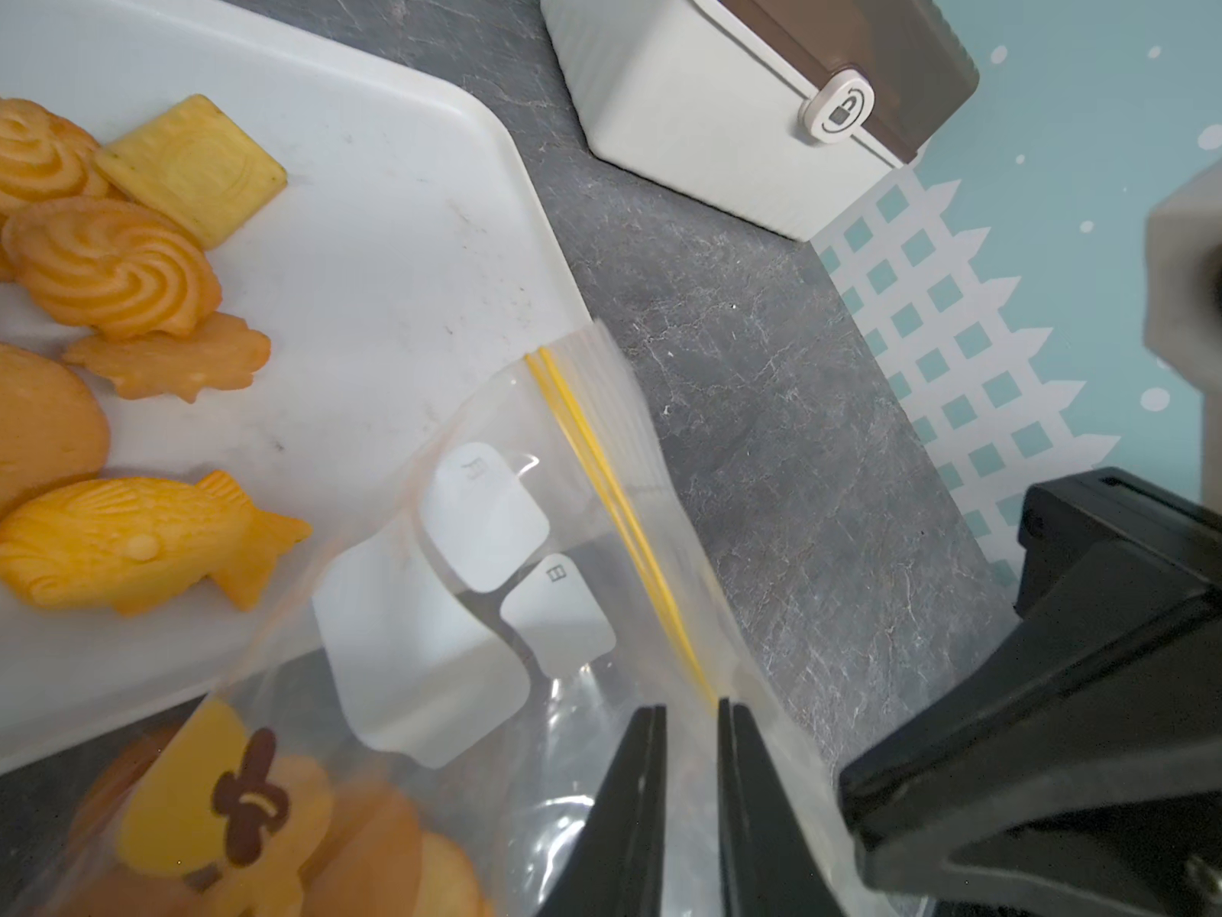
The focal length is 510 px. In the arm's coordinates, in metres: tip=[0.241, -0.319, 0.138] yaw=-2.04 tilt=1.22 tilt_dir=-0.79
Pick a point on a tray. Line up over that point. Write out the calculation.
Tray: pixel (398, 272)
Spot straight below the gripper: (450, 786)
Error right in the image ≈ -0.077 m
Error up in the image ≈ 0.190 m
Image right, in the arm's axes = (cos(yaw), sin(yaw)) = (cos(-2.04), sin(-2.04)) = (-0.452, -0.892)
Image up, in the arm's axes = (-sin(yaw), cos(yaw)) = (0.892, -0.452)
Move = error right · image right + error up · image up = -0.077 · (-0.452, -0.892) + 0.190 · (0.892, -0.452) = (0.204, -0.017) m
New position = tip + move = (0.241, -0.319) + (0.204, -0.017) = (0.445, -0.336) m
Length of the move = √(0.204² + (-0.017)²) = 0.205 m
Lined up already (within 0.02 m)? 0.205 ≥ 0.02, so no
